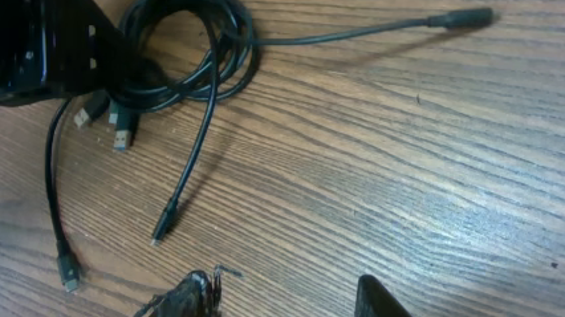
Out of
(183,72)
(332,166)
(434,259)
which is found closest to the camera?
(434,259)

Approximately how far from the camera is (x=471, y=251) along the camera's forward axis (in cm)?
21.5

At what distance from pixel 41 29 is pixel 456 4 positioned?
23.4cm

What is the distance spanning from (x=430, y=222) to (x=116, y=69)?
0.23 meters

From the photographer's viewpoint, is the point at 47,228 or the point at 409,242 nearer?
the point at 409,242

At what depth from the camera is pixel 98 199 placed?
0.33m

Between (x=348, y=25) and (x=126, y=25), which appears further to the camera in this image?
(x=126, y=25)

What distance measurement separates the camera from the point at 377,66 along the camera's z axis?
0.845 ft

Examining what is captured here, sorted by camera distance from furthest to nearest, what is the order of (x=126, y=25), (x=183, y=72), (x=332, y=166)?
1. (x=126, y=25)
2. (x=183, y=72)
3. (x=332, y=166)

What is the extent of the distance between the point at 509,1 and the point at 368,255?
0.16 metres

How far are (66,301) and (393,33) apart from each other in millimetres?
290

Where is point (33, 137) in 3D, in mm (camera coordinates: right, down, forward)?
(-214, -19, 373)

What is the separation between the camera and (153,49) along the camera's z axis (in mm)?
338

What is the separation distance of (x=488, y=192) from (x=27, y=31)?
0.857 feet

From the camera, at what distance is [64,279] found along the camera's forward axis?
1.024 feet

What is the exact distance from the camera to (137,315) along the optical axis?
28.7 centimetres

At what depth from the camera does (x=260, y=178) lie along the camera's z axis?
273 mm

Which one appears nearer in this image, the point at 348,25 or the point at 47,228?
the point at 348,25

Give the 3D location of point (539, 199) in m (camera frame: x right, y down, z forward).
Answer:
(0.126, 0.020, 0.208)

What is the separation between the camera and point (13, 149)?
38.0 cm

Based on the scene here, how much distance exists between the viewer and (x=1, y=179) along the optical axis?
1.236 ft

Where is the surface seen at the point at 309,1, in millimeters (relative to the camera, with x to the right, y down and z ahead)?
(19, -107, 288)
